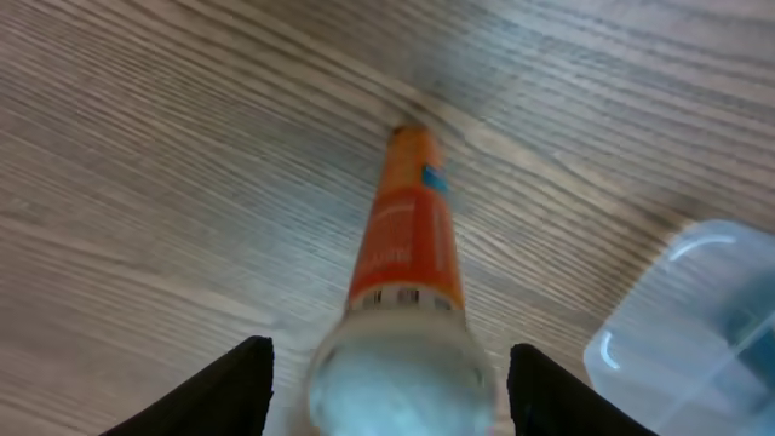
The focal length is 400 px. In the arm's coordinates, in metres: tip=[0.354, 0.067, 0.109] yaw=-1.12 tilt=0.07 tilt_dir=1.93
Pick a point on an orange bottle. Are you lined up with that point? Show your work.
Orange bottle: pixel (406, 242)
Spot straight below the gripper: (405, 186)
Offset right in the picture ≈ 0.005 m
Offset up in the picture ≈ 0.026 m, after correcting for the viewing angle (in raw pixels, the point is below the landing spot)
Picture right, in the arm's axes = (cos(yaw), sin(yaw)) = (cos(-1.12), sin(-1.12)) = (0.436, -0.900)
Picture up, in the arm's axes = (-sin(yaw), cos(yaw)) = (0.900, 0.436)
Move = offset right * picture right + offset up * picture up = 0.005 * (0.436, -0.900) + 0.026 * (0.900, 0.436) = (0.026, 0.007) m
Goal = tip + move = (0.354, 0.067) + (0.026, 0.007) = (0.380, 0.074) m
Distance to move = sqrt(0.026^2 + 0.007^2) = 0.027 m
Lined up (within 0.02 m)? 0.027 >= 0.02, so no
